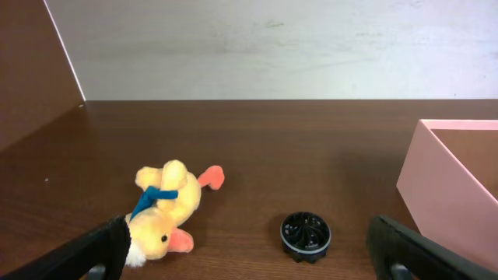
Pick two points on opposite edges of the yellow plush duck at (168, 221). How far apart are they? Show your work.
Physical size ≈ 9.8 cm
Edges: (160, 257), (183, 164)
Size in pixels = √((183 − 160)² + (257 − 164)²) = 96 px
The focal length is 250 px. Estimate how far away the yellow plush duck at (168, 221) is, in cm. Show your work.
Distance from the camera = focal length × physical size ÷ size in pixels = 250 × 9.8 ÷ 96 = 25.5 cm
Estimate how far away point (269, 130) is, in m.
0.497
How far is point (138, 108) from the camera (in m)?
0.625
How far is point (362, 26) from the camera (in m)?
0.518
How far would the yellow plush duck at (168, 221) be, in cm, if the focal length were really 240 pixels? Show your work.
Distance from the camera = focal length × physical size ÷ size in pixels = 240 × 9.8 ÷ 96 = 24.5 cm
